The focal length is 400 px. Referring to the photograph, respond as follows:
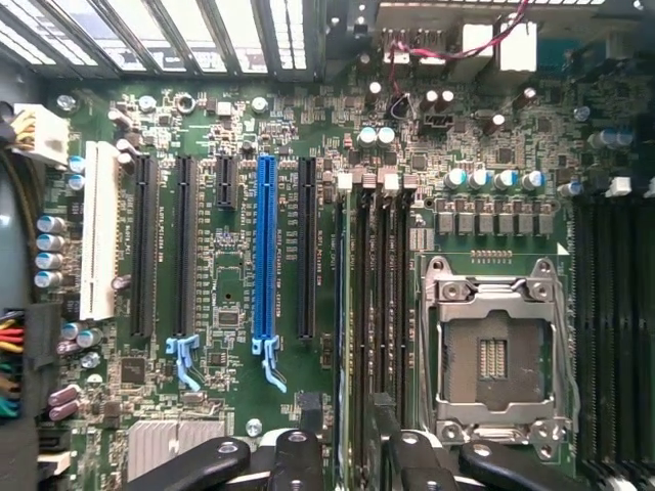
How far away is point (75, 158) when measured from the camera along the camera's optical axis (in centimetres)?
20.0

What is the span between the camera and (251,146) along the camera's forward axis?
20.9 centimetres

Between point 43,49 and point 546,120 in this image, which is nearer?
point 43,49

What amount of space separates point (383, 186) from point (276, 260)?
6.6 cm

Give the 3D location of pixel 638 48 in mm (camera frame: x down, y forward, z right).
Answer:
(-106, 210, 164)

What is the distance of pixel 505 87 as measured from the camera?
0.677 feet

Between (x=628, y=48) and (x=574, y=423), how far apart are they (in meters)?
0.19

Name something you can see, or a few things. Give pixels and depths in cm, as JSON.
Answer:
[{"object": "cpu socket", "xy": [491, 354], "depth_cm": 20.8}, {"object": "motherboard", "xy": [224, 204], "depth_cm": 20.0}]

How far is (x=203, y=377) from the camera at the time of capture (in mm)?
205

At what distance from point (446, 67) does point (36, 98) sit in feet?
0.70

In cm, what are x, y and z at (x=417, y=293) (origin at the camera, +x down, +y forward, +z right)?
(2.2, 21.0, 4.7)

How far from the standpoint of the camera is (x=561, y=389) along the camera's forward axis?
207 millimetres

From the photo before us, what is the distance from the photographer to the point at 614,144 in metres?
0.21

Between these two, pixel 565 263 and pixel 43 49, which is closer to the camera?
pixel 43 49

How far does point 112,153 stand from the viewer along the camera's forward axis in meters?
0.20

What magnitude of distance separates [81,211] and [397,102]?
0.558 feet

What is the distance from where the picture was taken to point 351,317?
20.6 centimetres
